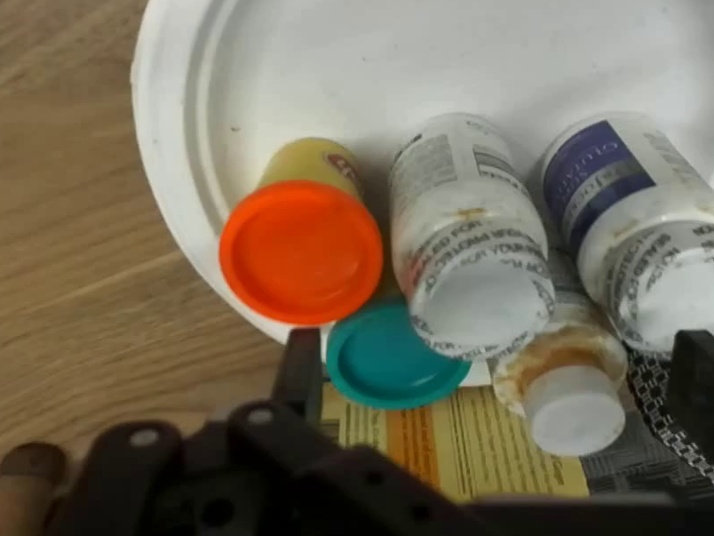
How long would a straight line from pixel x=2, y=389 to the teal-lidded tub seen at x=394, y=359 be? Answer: 20.2 cm
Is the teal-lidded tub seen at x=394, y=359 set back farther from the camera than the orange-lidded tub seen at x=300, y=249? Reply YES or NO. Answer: YES
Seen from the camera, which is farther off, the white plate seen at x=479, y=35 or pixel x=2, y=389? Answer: Pixel x=2, y=389
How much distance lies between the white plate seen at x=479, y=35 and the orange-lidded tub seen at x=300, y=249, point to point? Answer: 9.3 cm
